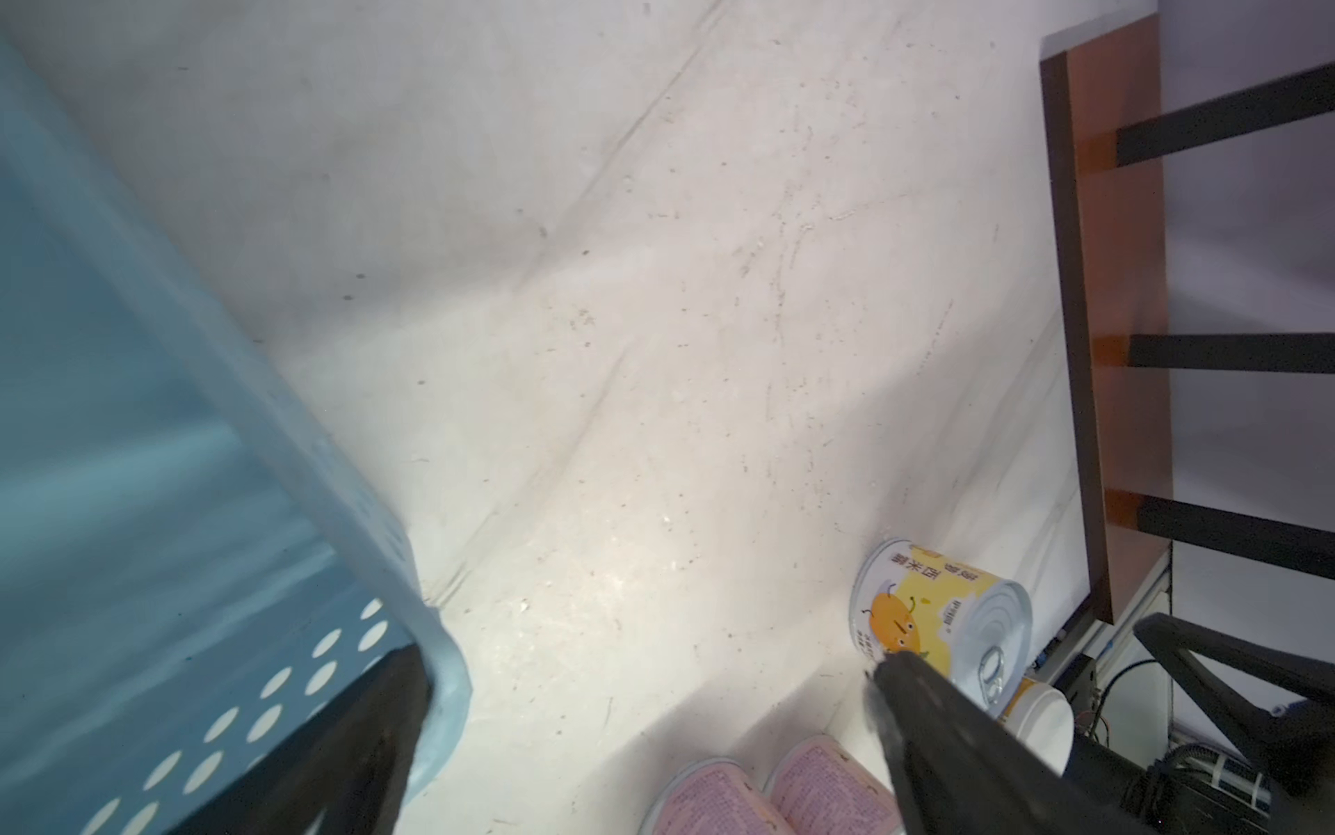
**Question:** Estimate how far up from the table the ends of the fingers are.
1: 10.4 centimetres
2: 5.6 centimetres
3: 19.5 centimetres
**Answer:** 1

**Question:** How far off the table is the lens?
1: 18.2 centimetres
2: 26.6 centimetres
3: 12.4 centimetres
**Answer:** 1

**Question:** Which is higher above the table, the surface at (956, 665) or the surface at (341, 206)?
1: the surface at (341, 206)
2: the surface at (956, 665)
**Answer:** 2

